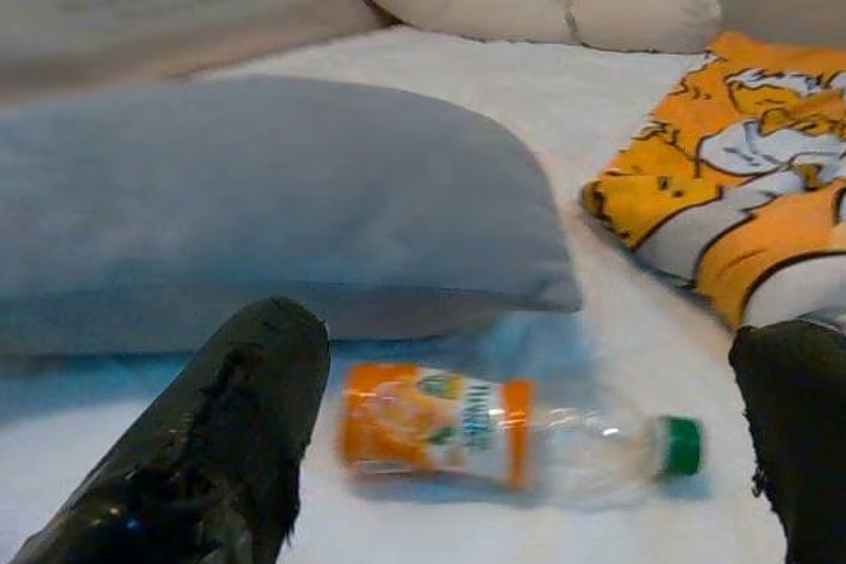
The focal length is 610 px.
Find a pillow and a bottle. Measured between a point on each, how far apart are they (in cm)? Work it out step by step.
Pillow: at (162, 206), depth ≈ 30.7 cm
Bottle: at (426, 422), depth ≈ 28.4 cm
Offset across the image ≈ 17.0 cm
Depth offset = 30.7 − 28.4 = 2.3 cm
Distance = √(offset across the image² + depth offset²) = √(17.0² + 2.3²) = 17.2 cm
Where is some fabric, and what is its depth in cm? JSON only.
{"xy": [796, 181], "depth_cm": 55.0}
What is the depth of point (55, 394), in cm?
37.2
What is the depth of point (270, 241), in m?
0.304
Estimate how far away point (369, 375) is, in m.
0.298
